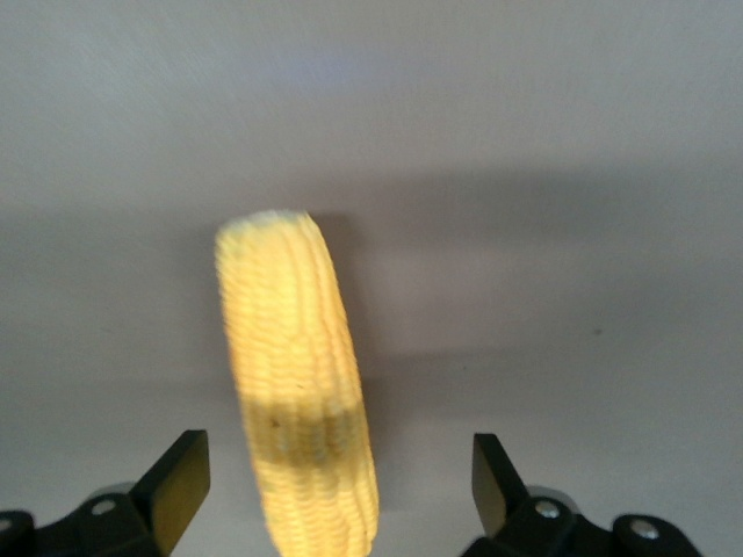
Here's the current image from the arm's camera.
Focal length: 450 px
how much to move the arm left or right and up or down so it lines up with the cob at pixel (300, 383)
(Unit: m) 0.02 to the left, 0.02 up
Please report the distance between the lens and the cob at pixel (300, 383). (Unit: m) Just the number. 0.16
